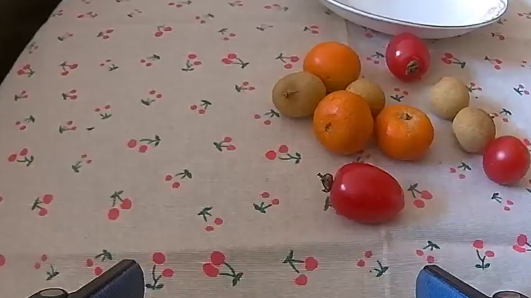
Which of the mandarin at (342, 118) or the oval red tomato at (367, 195) sits with a smaller gap to the image's lower border?
(A) the mandarin
(B) the oval red tomato
=> (B)
Rotate this image 180 degrees: would the mandarin at (342, 118) then appear lower than the oval red tomato at (367, 195)?
(A) no
(B) yes
=> (B)
